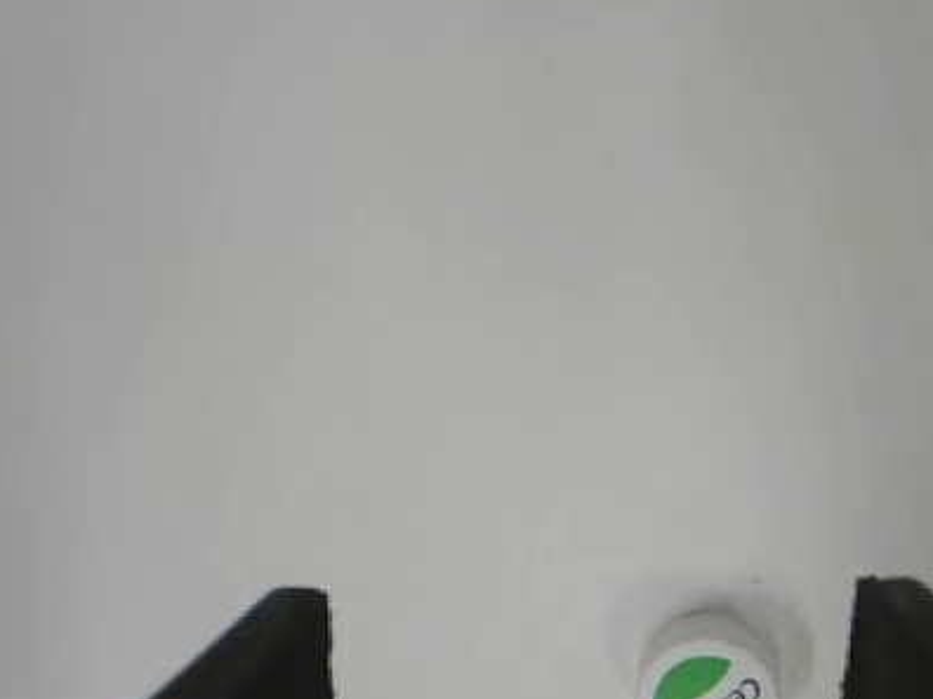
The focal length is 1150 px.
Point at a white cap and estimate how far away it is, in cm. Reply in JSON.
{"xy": [707, 695], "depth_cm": 25.5}
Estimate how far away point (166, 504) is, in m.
0.295
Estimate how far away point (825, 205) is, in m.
0.251
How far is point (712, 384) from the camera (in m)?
0.264
